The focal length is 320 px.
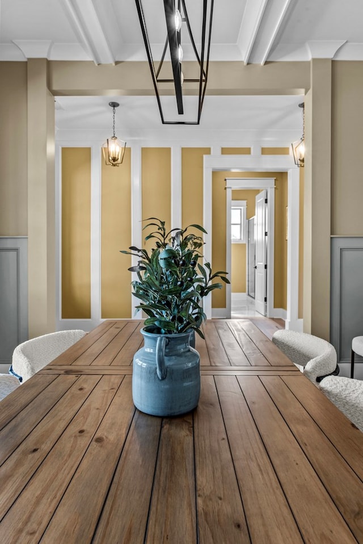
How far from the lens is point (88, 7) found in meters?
2.15

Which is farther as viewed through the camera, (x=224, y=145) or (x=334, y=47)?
(x=224, y=145)

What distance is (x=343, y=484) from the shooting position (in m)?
0.61

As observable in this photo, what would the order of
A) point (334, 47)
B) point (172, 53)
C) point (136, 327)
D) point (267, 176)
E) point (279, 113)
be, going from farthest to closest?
point (267, 176) > point (279, 113) > point (334, 47) > point (136, 327) > point (172, 53)

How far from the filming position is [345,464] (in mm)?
666

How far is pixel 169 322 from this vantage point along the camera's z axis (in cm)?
82

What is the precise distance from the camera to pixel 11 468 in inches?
25.9

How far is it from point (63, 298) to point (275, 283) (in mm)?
3335

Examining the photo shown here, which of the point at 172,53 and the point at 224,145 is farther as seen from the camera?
the point at 224,145

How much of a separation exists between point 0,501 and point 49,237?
246cm

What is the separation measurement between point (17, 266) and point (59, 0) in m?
1.95

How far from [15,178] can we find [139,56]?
1.48m

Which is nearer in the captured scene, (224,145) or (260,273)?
(224,145)

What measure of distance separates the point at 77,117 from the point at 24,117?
1336mm

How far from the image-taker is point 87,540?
0.49 m

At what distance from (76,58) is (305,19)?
1.84 m

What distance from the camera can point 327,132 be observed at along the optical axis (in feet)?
8.78

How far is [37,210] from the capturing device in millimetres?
2725

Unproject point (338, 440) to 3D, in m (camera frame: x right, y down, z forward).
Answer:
(0.37, 0.40, 0.76)

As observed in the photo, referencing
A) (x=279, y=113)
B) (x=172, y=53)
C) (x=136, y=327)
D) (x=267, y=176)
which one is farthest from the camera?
(x=267, y=176)

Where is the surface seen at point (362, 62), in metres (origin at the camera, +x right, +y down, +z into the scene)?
(1.51, -1.75, 2.69)

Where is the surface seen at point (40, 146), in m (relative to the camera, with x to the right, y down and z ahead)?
(-1.19, -1.06, 2.71)

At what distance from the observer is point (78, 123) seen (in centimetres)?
413
